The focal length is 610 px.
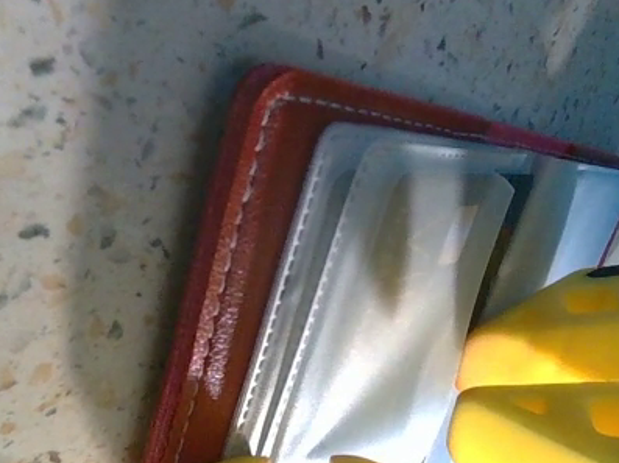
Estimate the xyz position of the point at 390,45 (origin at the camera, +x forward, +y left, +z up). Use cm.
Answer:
(8.7, -1.1, 2.6)

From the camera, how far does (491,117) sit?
0.12 m

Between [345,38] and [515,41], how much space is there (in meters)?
0.05

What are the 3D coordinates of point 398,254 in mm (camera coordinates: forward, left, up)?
(98, -14, -4)

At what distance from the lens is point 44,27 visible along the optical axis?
52mm

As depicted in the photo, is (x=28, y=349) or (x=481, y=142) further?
(x=481, y=142)

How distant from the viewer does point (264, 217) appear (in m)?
0.07

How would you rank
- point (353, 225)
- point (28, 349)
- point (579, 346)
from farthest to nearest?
point (579, 346) > point (353, 225) > point (28, 349)

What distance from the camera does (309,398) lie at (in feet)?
0.31

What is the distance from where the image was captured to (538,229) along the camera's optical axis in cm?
13.6

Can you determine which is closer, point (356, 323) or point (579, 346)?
point (356, 323)

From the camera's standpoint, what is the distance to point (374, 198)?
88mm

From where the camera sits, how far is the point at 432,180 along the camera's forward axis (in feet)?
0.32

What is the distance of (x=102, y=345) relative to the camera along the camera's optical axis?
2.75 inches

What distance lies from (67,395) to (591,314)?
0.346ft

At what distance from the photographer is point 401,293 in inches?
4.05

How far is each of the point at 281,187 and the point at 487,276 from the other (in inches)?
2.65

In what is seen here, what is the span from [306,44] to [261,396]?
48 millimetres

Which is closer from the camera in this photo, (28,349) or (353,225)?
(28,349)

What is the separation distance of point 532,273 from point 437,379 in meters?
0.04

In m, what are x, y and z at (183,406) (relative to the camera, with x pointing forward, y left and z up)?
(0.075, 0.016, -0.022)

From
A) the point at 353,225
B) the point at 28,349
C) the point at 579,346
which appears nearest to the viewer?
the point at 28,349

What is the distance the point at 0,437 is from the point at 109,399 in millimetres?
13
